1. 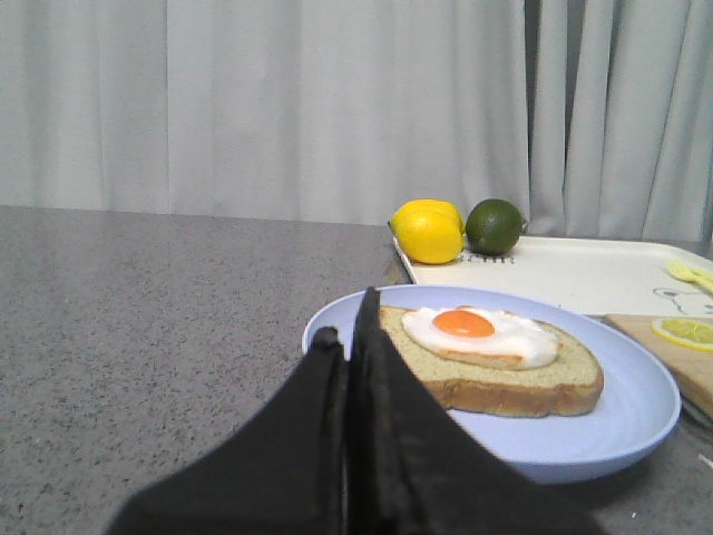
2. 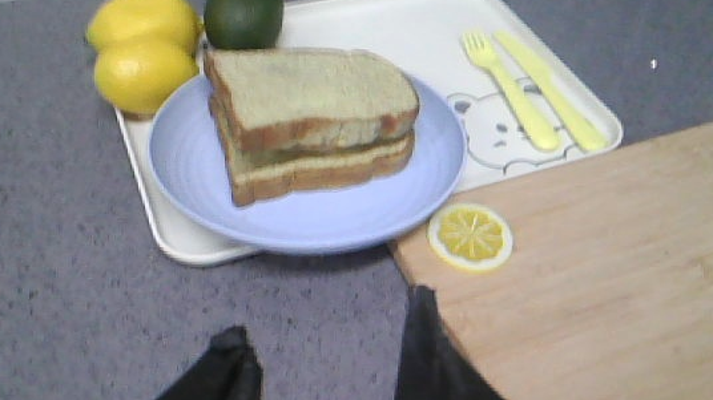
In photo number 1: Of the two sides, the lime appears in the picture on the right.
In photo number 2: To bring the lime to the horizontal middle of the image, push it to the right.
